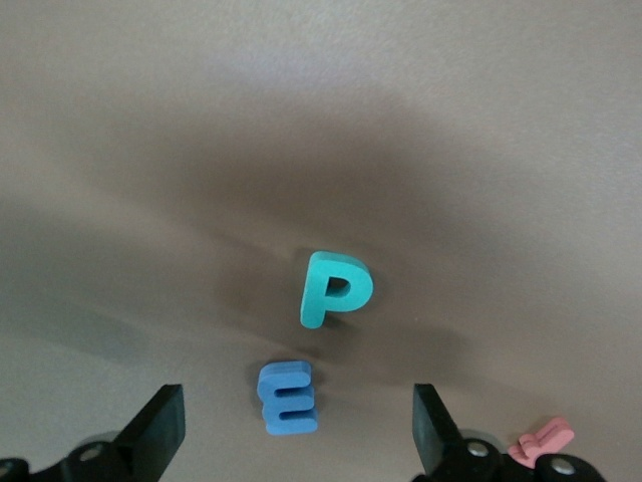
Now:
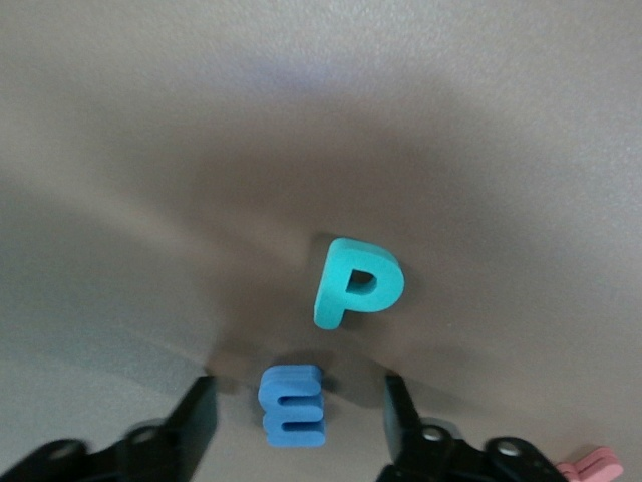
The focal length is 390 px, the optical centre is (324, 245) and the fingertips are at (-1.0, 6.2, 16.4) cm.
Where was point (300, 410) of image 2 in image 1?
[294, 400]
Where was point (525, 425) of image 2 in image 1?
[490, 401]
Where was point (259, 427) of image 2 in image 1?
[259, 417]
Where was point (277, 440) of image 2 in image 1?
[275, 429]
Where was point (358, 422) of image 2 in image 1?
[345, 408]
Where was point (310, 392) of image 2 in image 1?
[302, 384]
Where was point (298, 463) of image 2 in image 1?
[296, 449]
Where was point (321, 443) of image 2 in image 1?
[314, 429]
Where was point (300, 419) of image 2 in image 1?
[295, 408]
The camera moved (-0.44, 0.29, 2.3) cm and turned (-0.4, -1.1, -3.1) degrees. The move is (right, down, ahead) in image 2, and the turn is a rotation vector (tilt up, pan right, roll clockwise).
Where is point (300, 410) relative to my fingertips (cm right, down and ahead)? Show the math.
Same point in image 1: (294, 400)
Lens distortion: small
Corrected for the turn = (294, 400) rotated by (0.4, 1.1, 3.1) degrees = (293, 395)
Parallax in y = 395 − 410 = -15 px
Pixels from centre = 395 − 245 = 150 px
Depth = (focal length × move down − pixels from centre × move ahead) ÷ parallax = (390 × 0.29 − 150 × 2.3) ÷ (-15) = (113.1 − 345) ÷ (-15) = -231.9 ÷ (-15) = 15.5 cm
Right of the camera = (x − centre x) × depth ÷ focal length = (300 − 324) × 15.5 ÷ 390 = -1.0 cm
Down from the camera = (y − centre y) × depth ÷ focal length = (410 − 245) × 15.5 ÷ 390 = 6.6 cm
Offset = (right, down, depth) − fingertips = (-1.0, 6.6, 15.5) − (-1.0, 6.2, 16.4) = (0.0, 0.4, -0.9) cm
Would the fingertips close on that exact spot? yes
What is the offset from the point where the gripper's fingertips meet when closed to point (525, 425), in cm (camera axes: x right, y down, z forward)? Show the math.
Same point in image 1: (490, 401)
Lens distortion: small
Corrected for the turn = (490, 401) rotated by (0.4, 1.1, 3.1) degrees = (490, 408)
Parallax in x = 490 − 525 = -35 px
Pixels from centre = 490 − 324 = 166 px
Depth = (focal length × move right − pixels from centre × move ahead) ÷ parallax = (390 × (-0.44) − 166 × 2.3) ÷ (-35) = (-171.6 − 381.8) ÷ (-35) = -553.4 ÷ (-35) = 15.8 cm
Right of the camera = (x − centre x) × depth ÷ focal length = (525 − 324) × 15.8 ÷ 390 = 8.1 cm
Down from the camera = (y − centre y) × depth ÷ focal length = (425 − 245) × 15.8 ÷ 390 = 7.3 cm
Offset = (right, down, depth) − fingertips = (8.1, 7.3, 15.8) − (-1.0, 6.2, 16.4) = (9.1, 1.1, -0.6) cm
Would the fingertips close on that exact spot? no
